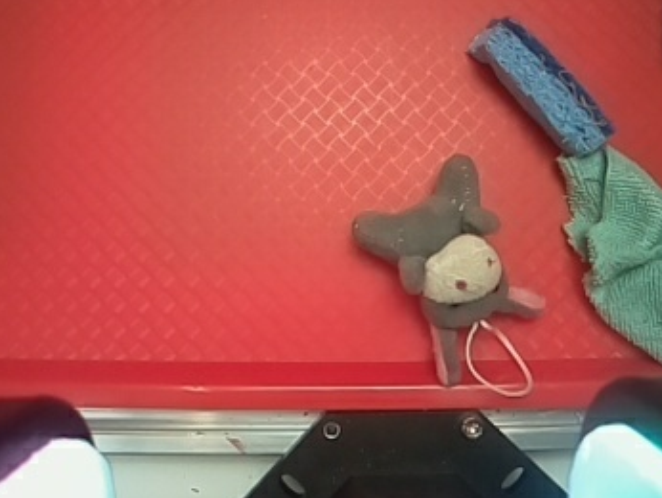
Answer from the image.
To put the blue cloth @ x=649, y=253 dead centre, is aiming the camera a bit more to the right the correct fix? yes
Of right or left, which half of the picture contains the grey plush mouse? right
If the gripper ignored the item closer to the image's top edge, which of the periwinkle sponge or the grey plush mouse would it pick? the grey plush mouse
